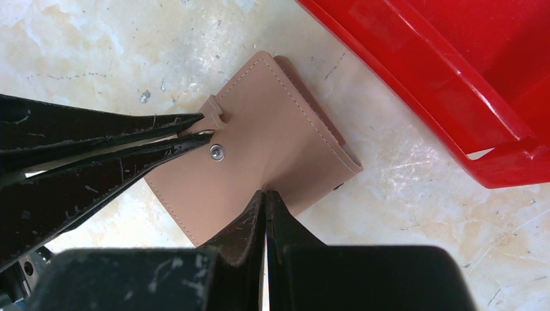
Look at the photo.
**Question:** Give the depth of the surface at (429, 142) relative to the camera. [cm]
**Answer:** 13.7 cm

**Question:** Depth ordering question: the surface at (508, 157) in front of the surface at (490, 281) relative to the camera? Yes or no?
**Answer:** Yes

**Question:** what depth is the surface at (532, 133) at
[cm]
**Answer:** 8.9 cm

**Question:** Can you measure the surface at (532, 133) to the surface at (172, 256) (cm)?
**Answer:** 11.2 cm

**Question:** What distance separates the surface at (172, 256) from the camera (cm)?
**Answer:** 3.3 cm

**Question:** Depth to the surface at (35, 147), please. [cm]
**Answer:** 7.6 cm

**Question:** How far does the camera sit from the surface at (242, 218) (cm)?
**Answer:** 10.2 cm

